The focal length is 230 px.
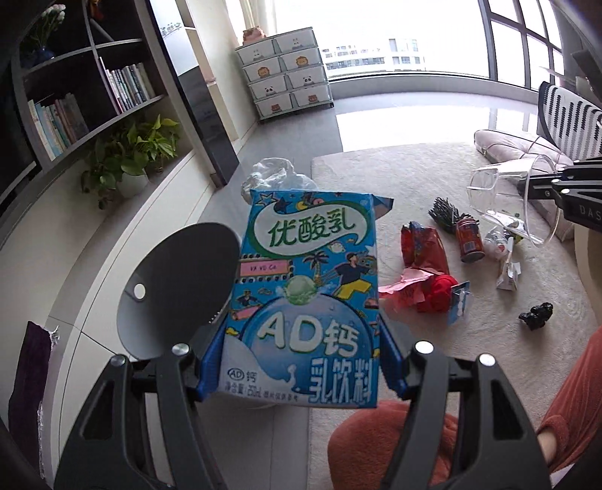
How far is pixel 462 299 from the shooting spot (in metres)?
0.361

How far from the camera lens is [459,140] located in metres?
0.884

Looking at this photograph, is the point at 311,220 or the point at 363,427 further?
the point at 363,427

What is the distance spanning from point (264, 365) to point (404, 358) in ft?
0.167

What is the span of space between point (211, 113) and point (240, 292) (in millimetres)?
1172

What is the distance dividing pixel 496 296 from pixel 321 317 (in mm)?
514

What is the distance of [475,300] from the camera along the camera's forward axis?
384 mm

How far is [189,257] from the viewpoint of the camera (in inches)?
14.37

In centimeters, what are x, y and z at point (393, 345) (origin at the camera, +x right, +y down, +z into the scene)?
(3.4, 3.7, 7.6)

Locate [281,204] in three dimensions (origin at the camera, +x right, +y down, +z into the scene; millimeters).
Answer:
(-11, -21, 117)

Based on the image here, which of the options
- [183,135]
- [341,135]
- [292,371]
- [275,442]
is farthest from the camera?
[341,135]

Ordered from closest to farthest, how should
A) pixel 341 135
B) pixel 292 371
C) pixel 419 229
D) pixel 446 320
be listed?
1. pixel 292 371
2. pixel 446 320
3. pixel 419 229
4. pixel 341 135

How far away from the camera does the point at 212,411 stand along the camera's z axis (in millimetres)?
368

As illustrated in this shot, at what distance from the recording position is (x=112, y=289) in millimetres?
455

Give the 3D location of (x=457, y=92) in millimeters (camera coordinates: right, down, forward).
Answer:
(1674, -1650, 1658)

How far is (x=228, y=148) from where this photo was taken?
1.128 meters

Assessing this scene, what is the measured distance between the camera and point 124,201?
74.8cm

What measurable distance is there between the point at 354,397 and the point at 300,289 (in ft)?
0.157

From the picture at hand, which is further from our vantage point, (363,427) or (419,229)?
(419,229)

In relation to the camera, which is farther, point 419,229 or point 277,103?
point 277,103

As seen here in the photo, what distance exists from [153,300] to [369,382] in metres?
0.384

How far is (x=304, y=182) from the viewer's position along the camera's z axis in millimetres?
147

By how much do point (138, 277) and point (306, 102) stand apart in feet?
6.204
